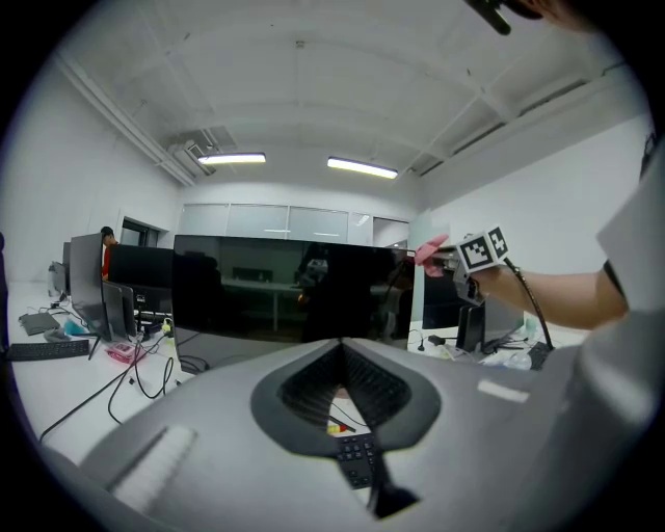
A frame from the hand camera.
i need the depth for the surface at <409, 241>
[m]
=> 3.17
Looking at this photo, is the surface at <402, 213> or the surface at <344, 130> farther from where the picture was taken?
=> surface at <402, 213>
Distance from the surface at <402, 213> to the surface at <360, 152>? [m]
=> 1.61
